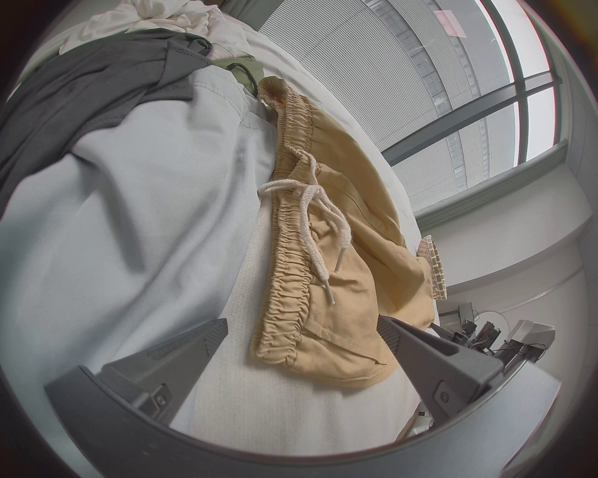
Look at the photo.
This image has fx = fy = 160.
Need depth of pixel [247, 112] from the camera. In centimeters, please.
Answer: 14.0 cm
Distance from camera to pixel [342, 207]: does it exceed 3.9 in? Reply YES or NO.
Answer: YES
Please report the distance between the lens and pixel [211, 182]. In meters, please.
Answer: 0.084 m
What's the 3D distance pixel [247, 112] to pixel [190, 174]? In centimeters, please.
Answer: 12.3 cm
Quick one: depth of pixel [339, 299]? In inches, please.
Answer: 4.9 in
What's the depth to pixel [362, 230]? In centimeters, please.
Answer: 18.2 cm
